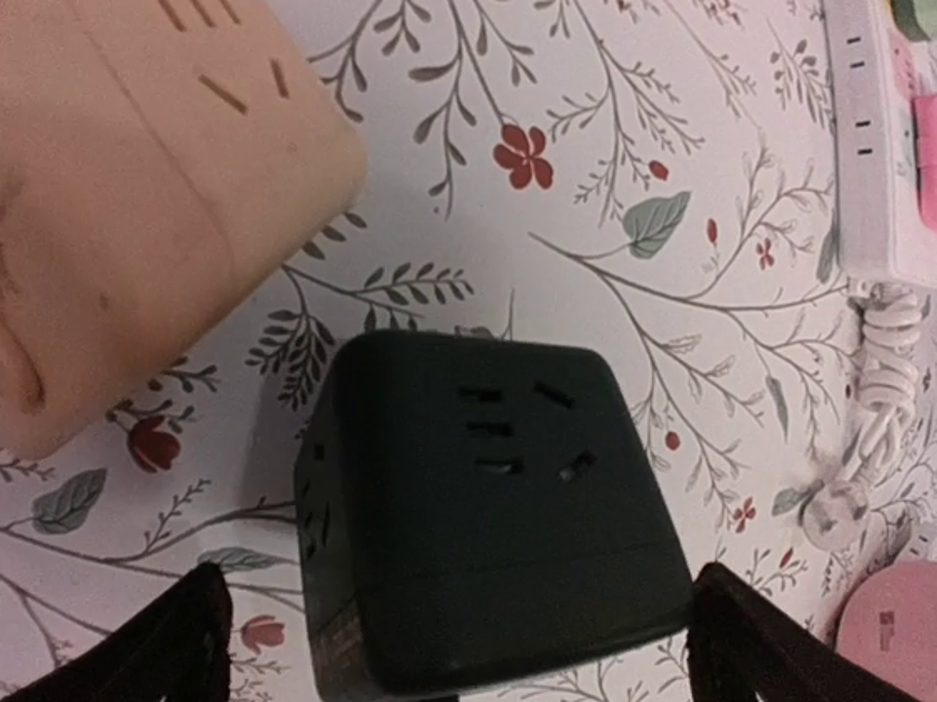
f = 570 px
To separate the black cube socket at pixel [487, 536] from the beige cube at pixel [139, 147] by inserting the gripper between them, on which side of the black cube socket at pixel [487, 536] does it enter in the image, left or right?
Left

If the image were cropped to keep only x < width / 2, would the beige cube at pixel [139, 147] be cut out?
No

With scissors working down from the picture's top, which of the beige cube at pixel [139, 147] or the black cube socket at pixel [487, 536] do they reach first?
The beige cube

